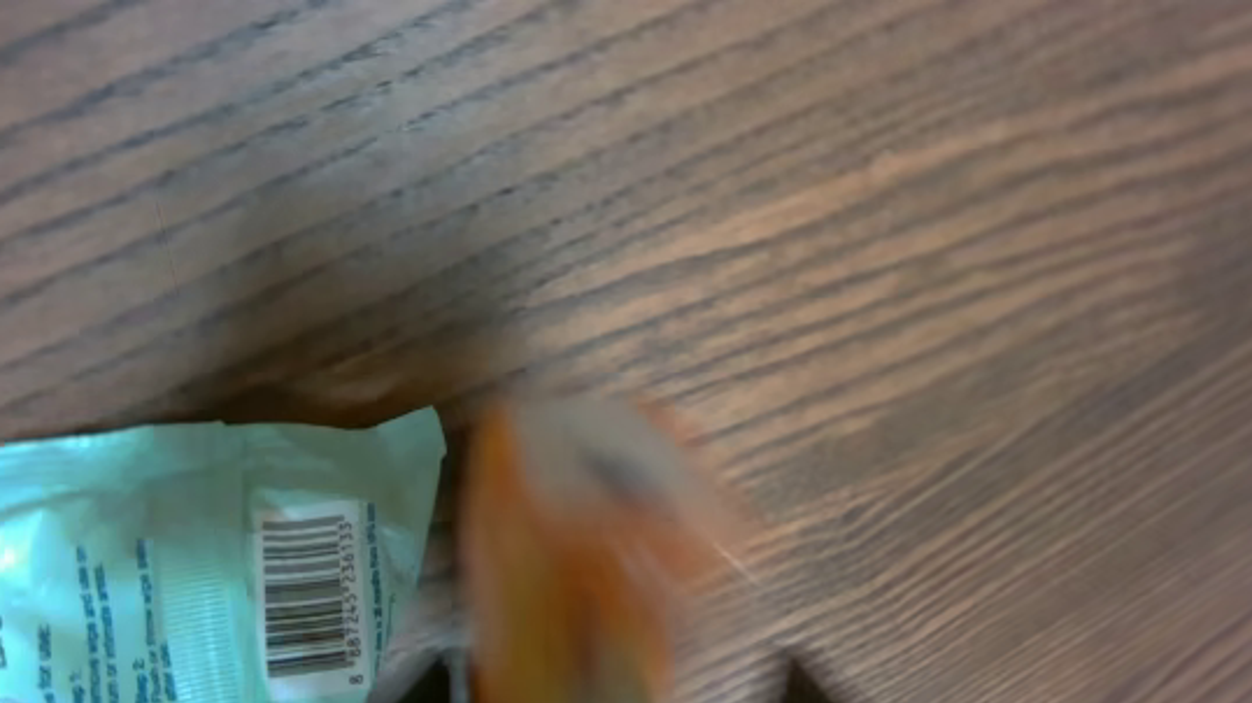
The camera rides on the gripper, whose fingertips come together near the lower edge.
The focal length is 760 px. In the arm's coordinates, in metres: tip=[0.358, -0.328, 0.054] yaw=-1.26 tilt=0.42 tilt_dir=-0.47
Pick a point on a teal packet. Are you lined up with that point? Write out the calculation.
Teal packet: at (138, 585)
Going straight down, the gripper lands at: (519, 559)
Offset right in the image ≈ -0.060 m
Offset up in the image ≈ 0.007 m, ignoring height (the point only appears below the landing spot because of the viewpoint)
Image right, in the arm's axes = (cos(yaw), sin(yaw)) = (cos(-1.26), sin(-1.26)) = (0.306, -0.952)
Image up, in the arm's axes = (-sin(yaw), cos(yaw)) = (0.952, 0.306)
Move = offset right * image right + offset up * image up = -0.060 * (0.306, -0.952) + 0.007 * (0.952, 0.306) = (-0.012, 0.059) m
Target = tip + move = (0.358, -0.328) + (-0.012, 0.059) = (0.346, -0.269) m
Length of the move = sqrt((-0.012)^2 + 0.059^2) = 0.060 m
Lined up (within 0.02 m)? 0.060 >= 0.02, so no
